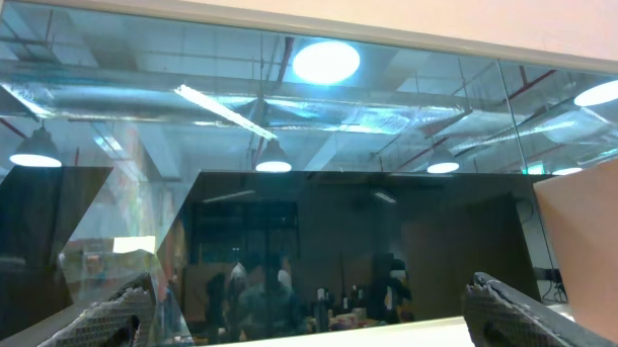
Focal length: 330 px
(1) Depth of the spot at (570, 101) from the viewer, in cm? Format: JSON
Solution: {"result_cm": 134.4}
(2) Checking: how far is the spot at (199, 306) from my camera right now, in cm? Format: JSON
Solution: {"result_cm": 75.3}
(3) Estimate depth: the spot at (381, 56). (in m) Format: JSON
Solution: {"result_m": 0.973}
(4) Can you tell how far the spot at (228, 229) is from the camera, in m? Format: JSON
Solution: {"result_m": 0.820}
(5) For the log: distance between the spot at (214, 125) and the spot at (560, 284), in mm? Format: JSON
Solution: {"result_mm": 1143}
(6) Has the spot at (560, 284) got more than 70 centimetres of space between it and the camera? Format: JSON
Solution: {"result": true}
